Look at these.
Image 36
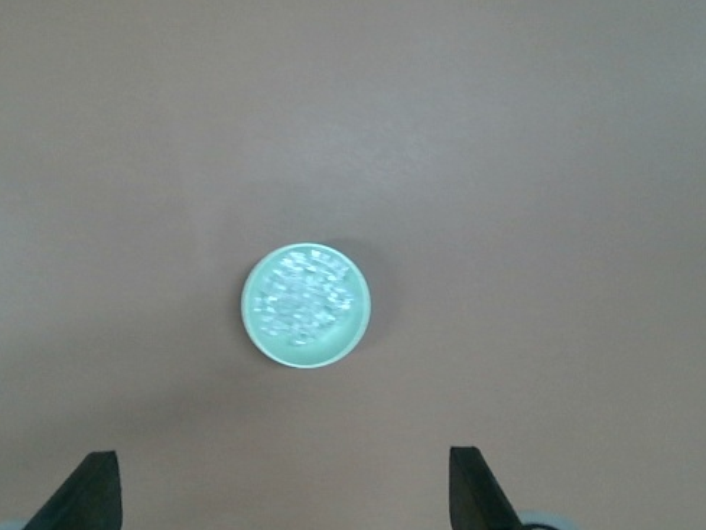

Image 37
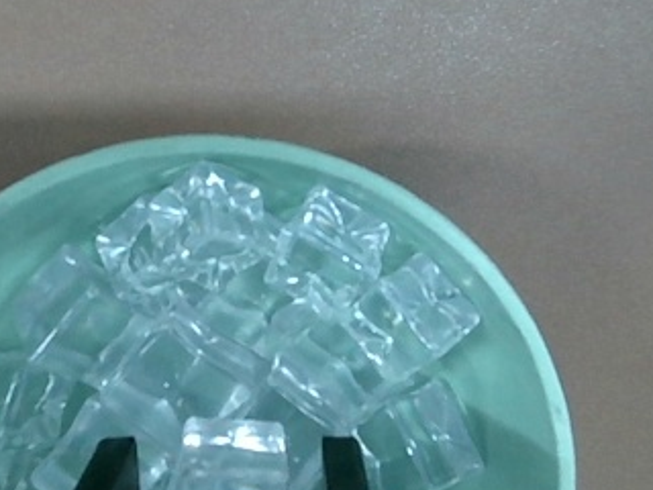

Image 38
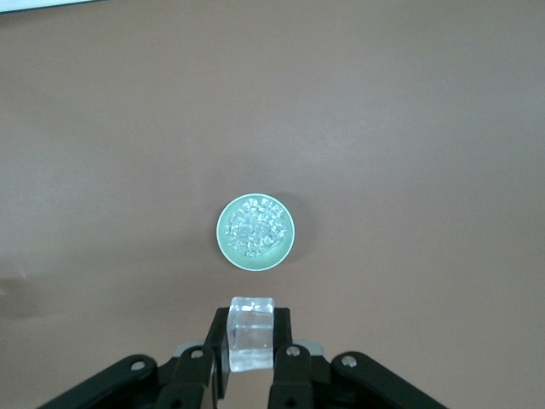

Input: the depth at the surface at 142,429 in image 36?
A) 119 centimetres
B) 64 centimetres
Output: B
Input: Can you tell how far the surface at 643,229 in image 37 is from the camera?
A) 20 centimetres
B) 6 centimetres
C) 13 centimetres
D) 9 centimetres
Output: A
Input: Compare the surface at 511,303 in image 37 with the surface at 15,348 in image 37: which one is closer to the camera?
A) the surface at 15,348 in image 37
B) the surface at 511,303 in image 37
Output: B
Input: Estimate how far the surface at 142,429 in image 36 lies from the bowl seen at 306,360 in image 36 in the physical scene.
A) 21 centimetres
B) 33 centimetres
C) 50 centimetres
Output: A
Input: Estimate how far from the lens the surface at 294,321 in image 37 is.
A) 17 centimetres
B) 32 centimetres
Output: A
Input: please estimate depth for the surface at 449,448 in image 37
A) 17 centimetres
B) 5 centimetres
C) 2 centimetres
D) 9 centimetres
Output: A
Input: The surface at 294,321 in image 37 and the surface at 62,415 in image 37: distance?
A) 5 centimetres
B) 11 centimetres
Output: A
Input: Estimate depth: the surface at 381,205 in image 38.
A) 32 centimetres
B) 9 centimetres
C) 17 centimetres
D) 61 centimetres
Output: D
